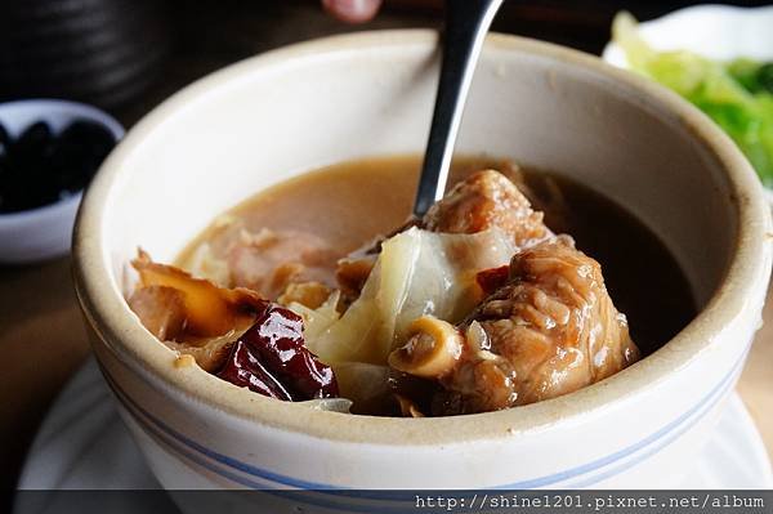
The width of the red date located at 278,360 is 18 millimeters.
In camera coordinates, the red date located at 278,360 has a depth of 305 millimeters.
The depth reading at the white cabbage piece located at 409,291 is 325 millimeters.
